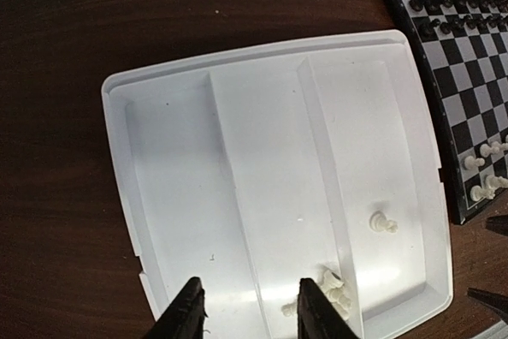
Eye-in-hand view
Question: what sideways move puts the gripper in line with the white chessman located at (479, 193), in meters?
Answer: About 0.253 meters right, I think.

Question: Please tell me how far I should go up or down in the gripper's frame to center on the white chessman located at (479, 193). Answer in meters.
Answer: Move 0.066 meters down.

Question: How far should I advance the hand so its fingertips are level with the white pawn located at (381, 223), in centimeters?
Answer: About 13.3 centimeters.

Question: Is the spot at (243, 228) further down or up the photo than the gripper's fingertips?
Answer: In the photo, the spot at (243, 228) appears further up.

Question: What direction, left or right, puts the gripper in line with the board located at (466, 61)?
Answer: Right, as far as I can tell.

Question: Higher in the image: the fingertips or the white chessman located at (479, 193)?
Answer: The white chessman located at (479, 193) is higher in the image.

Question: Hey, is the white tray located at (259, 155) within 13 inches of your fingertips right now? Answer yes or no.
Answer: yes

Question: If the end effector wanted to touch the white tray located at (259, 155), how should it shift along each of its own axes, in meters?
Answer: Move 0.006 meters right, 0.023 meters down and 0.153 meters forward.

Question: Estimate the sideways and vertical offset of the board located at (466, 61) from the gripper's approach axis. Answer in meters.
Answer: The alignment correction needed for the board located at (466, 61) in the gripper's own frame is 0.260 meters right and 0.064 meters up.

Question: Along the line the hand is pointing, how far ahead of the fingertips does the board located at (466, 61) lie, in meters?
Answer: About 0.227 meters along the axis.

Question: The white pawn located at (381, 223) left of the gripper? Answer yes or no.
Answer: no

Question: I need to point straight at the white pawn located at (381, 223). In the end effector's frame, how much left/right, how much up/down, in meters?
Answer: To center the white pawn located at (381, 223) on the tool axis, the gripper moves 0.124 meters right and 0.087 meters down.

